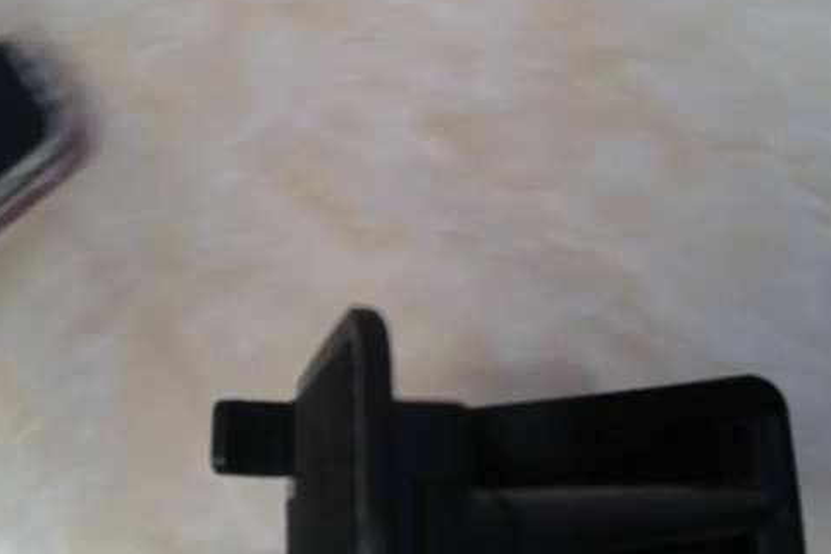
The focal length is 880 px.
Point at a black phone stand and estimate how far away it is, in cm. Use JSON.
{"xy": [652, 498], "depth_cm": 12.9}
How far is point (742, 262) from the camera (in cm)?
27.3
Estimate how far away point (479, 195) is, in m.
0.306
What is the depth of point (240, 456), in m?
0.173
